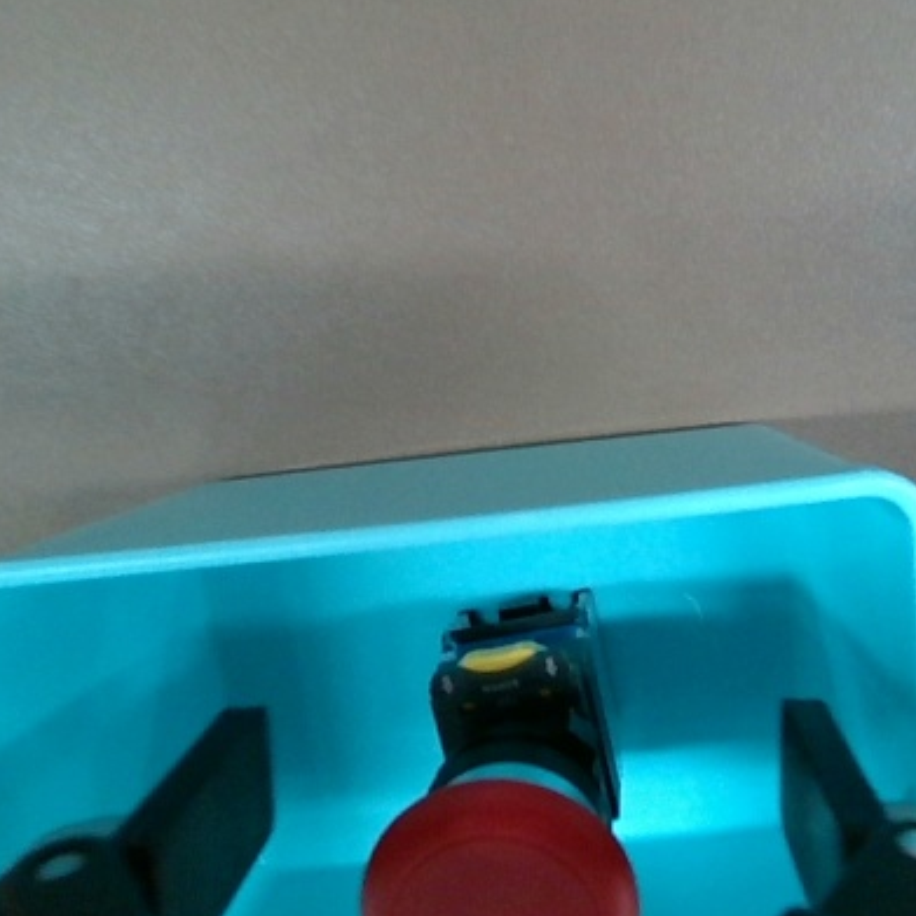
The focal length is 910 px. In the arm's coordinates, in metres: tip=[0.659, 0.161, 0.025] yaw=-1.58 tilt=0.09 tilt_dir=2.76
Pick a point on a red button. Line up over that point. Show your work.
Red button: pixel (500, 875)
Spot straight below the gripper: (529, 728)
Offset right in the picture ≈ 0.001 m
Offset up in the picture ≈ 0.007 m, after correcting for the viewing angle (in raw pixels, the point is below the landing spot)
Picture right, in the arm's axes = (cos(yaw), sin(yaw)) = (cos(-1.58), sin(-1.58)) = (-0.009, -1.000)
Picture up, in the arm's axes = (-sin(yaw), cos(yaw)) = (1.000, -0.009)
Move = offset right * picture right + offset up * picture up = 0.001 * (-0.009, -1.000) + 0.007 * (1.000, -0.009) = (0.007, -0.001) m
Goal = tip + move = (0.659, 0.161) + (0.007, -0.001) = (0.666, 0.160) m
Length of the move = sqrt(0.007^2 + (-0.001)^2) = 0.007 m
Lined up before the move (within 0.02 m)? 0.007 < 0.02, so yes
